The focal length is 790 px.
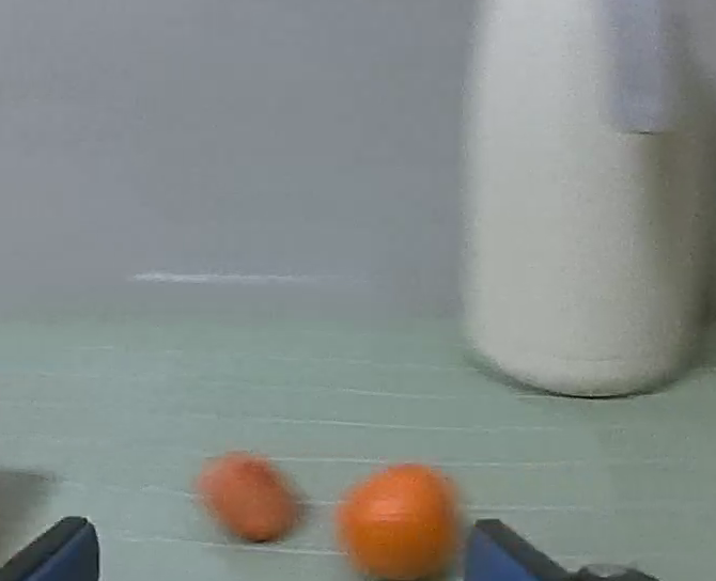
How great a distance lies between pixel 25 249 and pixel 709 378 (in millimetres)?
469

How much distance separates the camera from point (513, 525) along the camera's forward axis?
0.967 feet

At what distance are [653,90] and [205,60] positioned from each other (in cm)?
30.2

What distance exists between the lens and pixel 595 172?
13.99 inches

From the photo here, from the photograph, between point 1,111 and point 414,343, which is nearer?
point 414,343

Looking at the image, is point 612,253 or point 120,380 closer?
point 612,253

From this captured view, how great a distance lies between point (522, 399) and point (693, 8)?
27.5 cm

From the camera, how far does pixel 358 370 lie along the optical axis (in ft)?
1.43

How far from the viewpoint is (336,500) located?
0.31m

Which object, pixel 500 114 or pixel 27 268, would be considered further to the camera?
pixel 27 268

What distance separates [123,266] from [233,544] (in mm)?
307

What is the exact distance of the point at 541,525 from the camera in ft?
0.96

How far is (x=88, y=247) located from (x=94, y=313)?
0.164ft

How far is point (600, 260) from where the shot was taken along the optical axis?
1.209ft

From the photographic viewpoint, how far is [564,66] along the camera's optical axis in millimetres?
348

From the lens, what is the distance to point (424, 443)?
35.8 cm

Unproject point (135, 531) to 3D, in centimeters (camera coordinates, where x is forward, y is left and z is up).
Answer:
(29.2, 8.6, -9.4)

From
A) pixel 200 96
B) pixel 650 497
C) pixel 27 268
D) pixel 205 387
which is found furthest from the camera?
pixel 27 268

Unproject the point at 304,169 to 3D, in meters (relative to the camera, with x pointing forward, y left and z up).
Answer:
(0.513, 0.034, 0.079)

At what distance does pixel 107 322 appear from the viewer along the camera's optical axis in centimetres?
51.2

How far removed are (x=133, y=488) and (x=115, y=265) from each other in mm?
259

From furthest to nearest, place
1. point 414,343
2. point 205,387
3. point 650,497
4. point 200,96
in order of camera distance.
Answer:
point 200,96, point 414,343, point 205,387, point 650,497

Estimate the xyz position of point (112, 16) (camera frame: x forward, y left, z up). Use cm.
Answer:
(49.7, 16.1, 18.7)
